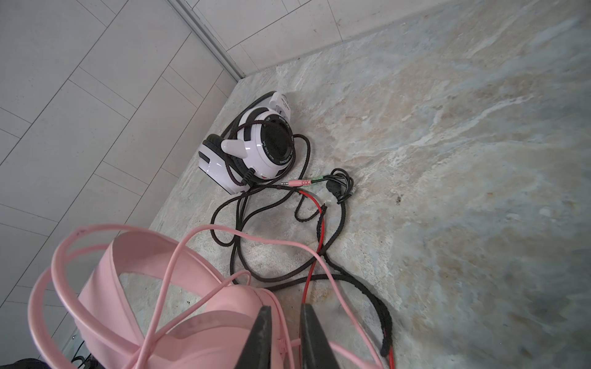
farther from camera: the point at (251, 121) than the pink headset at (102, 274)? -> yes
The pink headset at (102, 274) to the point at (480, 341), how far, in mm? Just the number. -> 271
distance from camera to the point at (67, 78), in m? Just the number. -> 0.483
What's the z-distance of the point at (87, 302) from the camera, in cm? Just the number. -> 15.9
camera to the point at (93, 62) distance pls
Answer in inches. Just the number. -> 19.9
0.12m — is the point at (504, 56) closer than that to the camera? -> no
